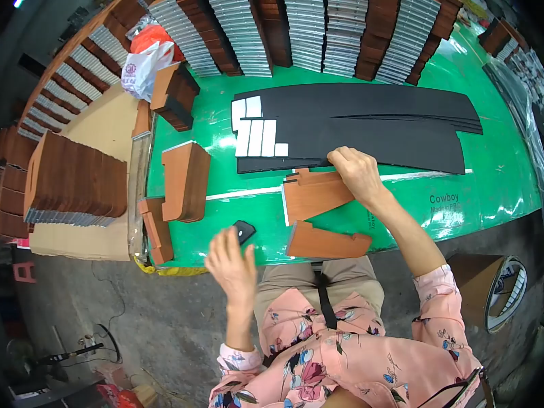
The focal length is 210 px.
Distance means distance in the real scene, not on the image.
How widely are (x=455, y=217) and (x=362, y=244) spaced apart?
278mm

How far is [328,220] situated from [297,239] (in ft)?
0.257

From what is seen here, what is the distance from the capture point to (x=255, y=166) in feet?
1.406

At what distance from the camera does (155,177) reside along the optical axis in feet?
1.613

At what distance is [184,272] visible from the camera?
0.991 meters

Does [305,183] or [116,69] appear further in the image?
[116,69]

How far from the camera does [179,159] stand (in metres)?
0.381

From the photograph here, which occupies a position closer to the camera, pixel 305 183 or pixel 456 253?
pixel 305 183

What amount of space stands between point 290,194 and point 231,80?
387mm

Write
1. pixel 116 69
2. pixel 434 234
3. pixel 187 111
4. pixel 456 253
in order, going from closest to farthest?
1. pixel 434 234
2. pixel 187 111
3. pixel 116 69
4. pixel 456 253

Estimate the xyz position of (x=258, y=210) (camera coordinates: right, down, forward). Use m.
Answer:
(-0.029, 0.013, 0.436)

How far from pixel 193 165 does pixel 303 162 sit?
0.726 feet

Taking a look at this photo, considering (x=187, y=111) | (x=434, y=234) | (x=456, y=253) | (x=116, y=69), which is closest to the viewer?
(x=434, y=234)

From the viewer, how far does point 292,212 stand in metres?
0.379

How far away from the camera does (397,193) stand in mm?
394

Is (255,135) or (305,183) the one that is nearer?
(305,183)

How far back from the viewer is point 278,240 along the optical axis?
0.426 metres

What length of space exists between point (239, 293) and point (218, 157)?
302mm

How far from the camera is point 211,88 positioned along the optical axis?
516 millimetres

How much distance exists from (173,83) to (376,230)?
0.569 m

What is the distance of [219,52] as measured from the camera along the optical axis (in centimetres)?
40.3

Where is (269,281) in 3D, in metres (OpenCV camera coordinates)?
(-0.004, 0.210, 0.543)

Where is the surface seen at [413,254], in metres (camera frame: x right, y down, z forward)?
(0.226, 0.079, 0.269)
